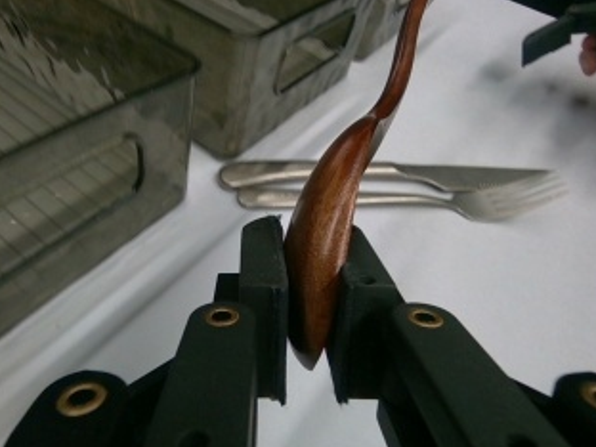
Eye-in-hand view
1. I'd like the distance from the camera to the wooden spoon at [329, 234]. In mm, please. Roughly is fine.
86
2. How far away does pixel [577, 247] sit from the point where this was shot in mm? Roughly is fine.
265
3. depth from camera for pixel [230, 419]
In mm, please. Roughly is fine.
50
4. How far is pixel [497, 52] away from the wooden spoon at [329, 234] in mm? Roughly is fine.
416
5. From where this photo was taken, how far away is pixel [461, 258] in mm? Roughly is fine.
235
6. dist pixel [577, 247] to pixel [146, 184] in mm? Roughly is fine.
253
